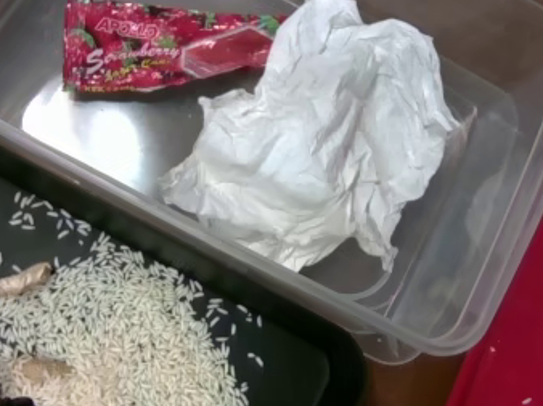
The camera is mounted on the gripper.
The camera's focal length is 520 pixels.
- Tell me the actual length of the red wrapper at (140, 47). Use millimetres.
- 113 millimetres
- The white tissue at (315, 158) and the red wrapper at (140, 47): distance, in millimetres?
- 127 millimetres
